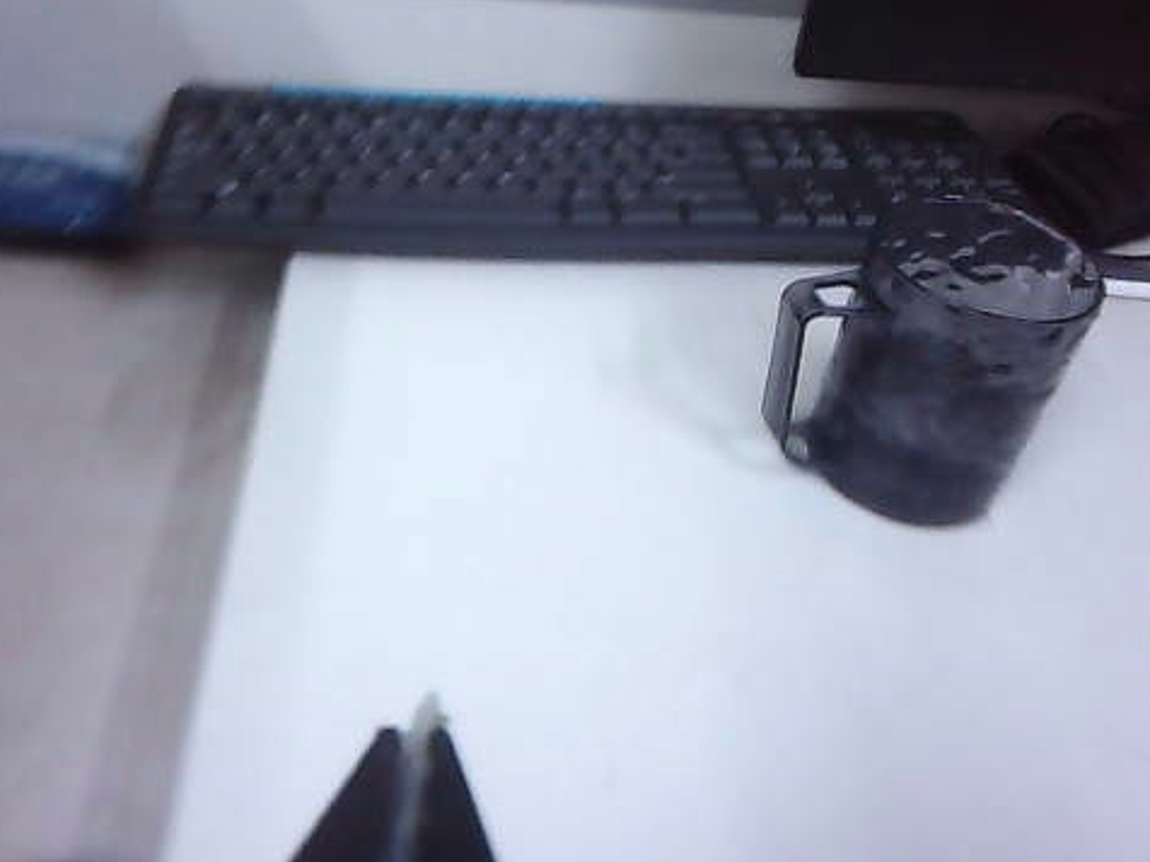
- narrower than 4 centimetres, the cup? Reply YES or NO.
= NO
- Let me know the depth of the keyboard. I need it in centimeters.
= 53.7
